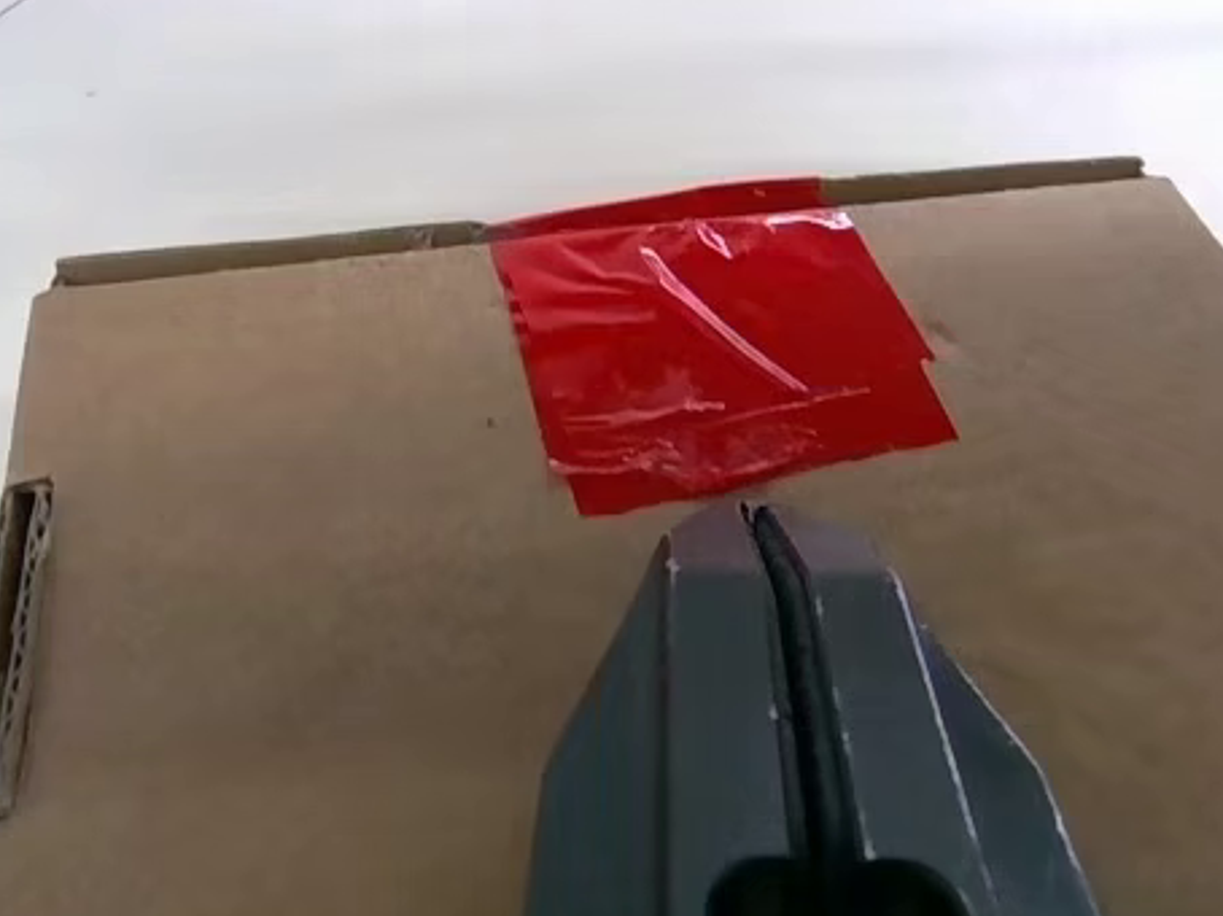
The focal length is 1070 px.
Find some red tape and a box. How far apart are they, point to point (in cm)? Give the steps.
Red tape: pixel (709, 356), depth: about 12.3 cm
Box: pixel (308, 604), depth: about 10.0 cm
Offset in the image plane: about 4.6 cm
Depth offset = 12.3 - 10.0 = 2.3 cm
Straight-line distance = sqrt(offset in the image plane^2 + depth offset^2) = sqrt(4.6^2 + 2.3^2) = 5.1 cm
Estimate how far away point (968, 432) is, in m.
0.119
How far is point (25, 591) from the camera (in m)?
0.099
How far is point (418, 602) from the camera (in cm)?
10.1
